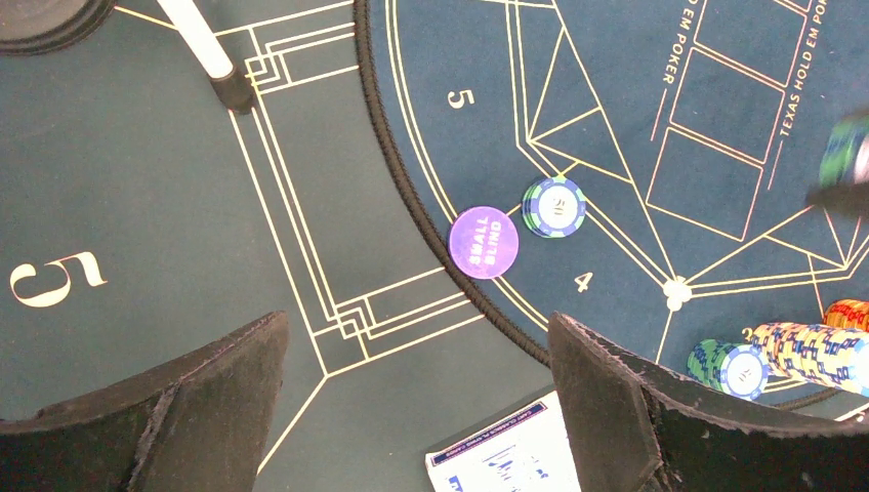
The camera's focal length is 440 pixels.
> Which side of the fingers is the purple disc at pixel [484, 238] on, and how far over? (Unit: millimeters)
36 to the right
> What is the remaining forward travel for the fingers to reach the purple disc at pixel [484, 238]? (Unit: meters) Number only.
0.116
